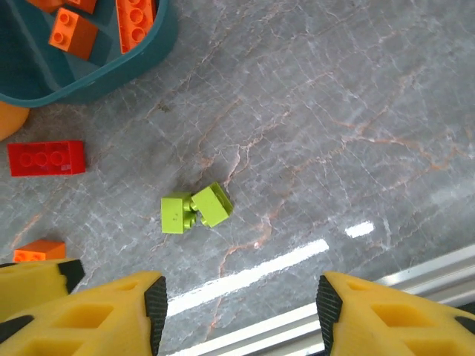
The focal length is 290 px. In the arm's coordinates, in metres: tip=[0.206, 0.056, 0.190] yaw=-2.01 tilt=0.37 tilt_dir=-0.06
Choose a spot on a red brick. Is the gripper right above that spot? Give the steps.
Red brick: at (46, 159)
Where the gripper would land: (268, 191)
Error right in the image ~ -0.208 m
Error up in the image ~ 0.031 m
Image right, in the arm's axes = (cos(yaw), sin(yaw)) = (cos(-2.01), sin(-2.01)) = (-0.425, -0.905)
Image up, in the arm's axes = (-sin(yaw), cos(yaw)) = (0.905, -0.425)
Move = error right * image right + error up * image up = -0.208 * (-0.425, -0.905) + 0.031 * (0.905, -0.425) = (0.116, 0.175) m
New position = tip + move = (0.206, 0.056) + (0.116, 0.175) = (0.322, 0.231) m
Distance to move = sqrt(0.116**2 + 0.175**2) = 0.210 m
Lined up (within 0.02 m)? 0.210 >= 0.02, so no
